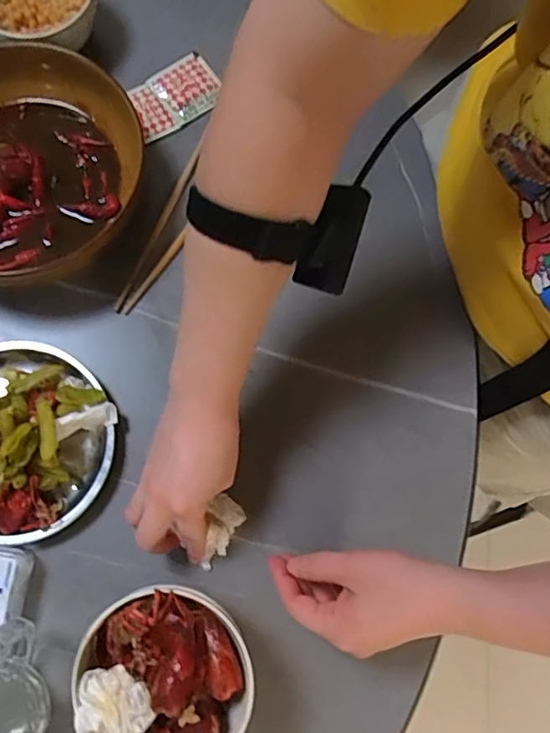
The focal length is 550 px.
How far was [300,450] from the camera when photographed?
49.5 centimetres

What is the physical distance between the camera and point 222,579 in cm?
44.6

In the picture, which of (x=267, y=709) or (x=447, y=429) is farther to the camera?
(x=447, y=429)

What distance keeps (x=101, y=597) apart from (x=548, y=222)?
0.427 metres

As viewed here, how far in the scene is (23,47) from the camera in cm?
49.4

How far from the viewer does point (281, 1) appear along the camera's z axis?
27.9cm

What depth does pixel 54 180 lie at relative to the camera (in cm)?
50.2

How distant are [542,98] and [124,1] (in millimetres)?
508

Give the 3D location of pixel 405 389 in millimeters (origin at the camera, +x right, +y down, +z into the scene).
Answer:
(113, 22, 513)

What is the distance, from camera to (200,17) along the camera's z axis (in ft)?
2.079

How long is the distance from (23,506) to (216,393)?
0.192 metres

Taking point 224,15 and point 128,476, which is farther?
point 224,15

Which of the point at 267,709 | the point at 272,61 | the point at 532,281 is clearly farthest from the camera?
the point at 267,709

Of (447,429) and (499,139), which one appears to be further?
(447,429)

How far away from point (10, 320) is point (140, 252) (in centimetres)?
13.7

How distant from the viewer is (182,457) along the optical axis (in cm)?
38.1

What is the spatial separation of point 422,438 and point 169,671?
11.32 inches

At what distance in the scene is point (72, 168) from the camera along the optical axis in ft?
1.670

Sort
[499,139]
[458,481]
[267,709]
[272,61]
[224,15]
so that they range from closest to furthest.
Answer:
[272,61] < [499,139] < [267,709] < [458,481] < [224,15]

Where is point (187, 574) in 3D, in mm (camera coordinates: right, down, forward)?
(-73, 173, 442)

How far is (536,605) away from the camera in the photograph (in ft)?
1.082

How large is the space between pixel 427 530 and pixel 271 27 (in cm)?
37.5

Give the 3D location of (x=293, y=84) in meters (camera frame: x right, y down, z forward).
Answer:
(0.007, -0.138, 0.284)
